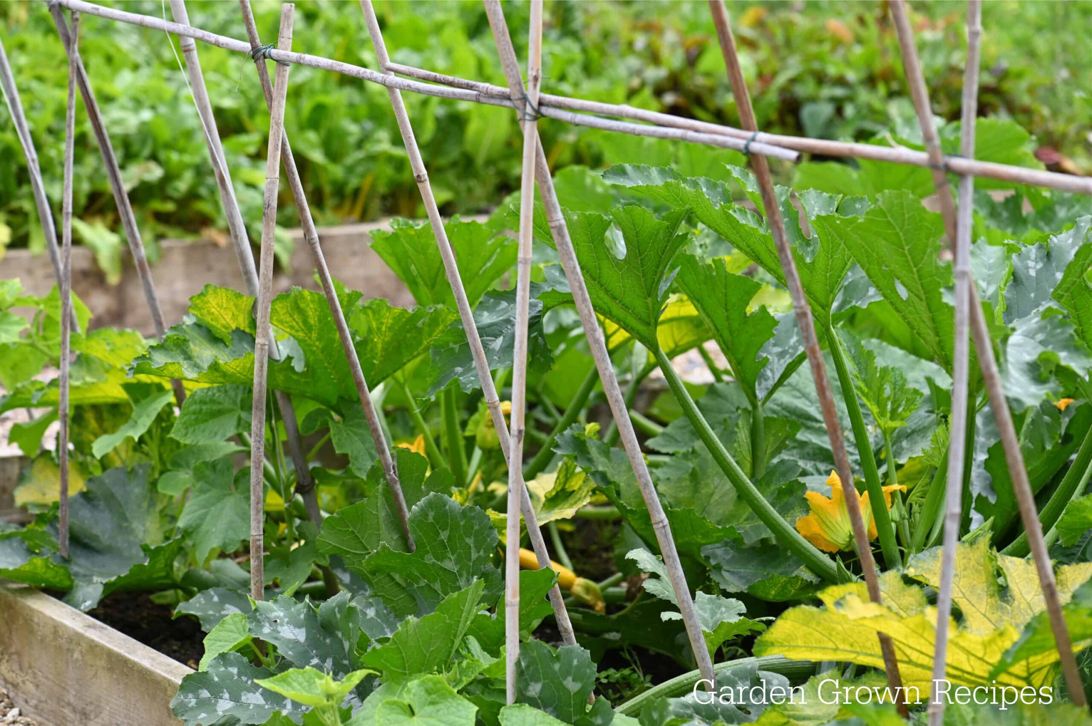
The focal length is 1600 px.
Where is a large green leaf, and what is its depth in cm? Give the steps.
Position in the image: (750, 227)
Edges: (615, 166), (844, 273)
Span in the image = √((844 - 615)² + (273 - 166)²) = 253 px
Physical span ≈ 28.3 cm
Depth = focal length · physical span / span in the image = 1600 · 28.3 / 253 = 179.0 cm
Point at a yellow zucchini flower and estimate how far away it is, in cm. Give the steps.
Position in the image: (837, 516)
Edges: (800, 533), (905, 487)
Span in the image = √((905 - 800)² + (533 - 487)²) = 115 px
Physical span ≈ 13.4 cm
Depth = focal length · physical span / span in the image = 1600 · 13.4 / 115 = 186.4 cm
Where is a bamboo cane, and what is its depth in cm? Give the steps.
Position in the image: (65, 286)
Edges: (61, 553), (74, 11)
Span in the image = √((74 - 61)² + (553 - 11)²) = 542 px
Physical span ≈ 72.5 cm
Depth = focal length · physical span / span in the image = 1600 · 72.5 / 542 = 214.0 cm
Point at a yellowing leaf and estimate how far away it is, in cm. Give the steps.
Position in the image: (46, 481)
Edges: (15, 491), (79, 471)
Span in the image = √((79 - 15)² + (491 - 471)²) = 67 px
Physical span ≈ 9.7 cm
Depth = focal length · physical span / span in the image = 1600 · 9.7 / 67 = 231.6 cm
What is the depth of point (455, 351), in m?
1.90
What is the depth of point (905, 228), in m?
1.57
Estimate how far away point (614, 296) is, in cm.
185.0
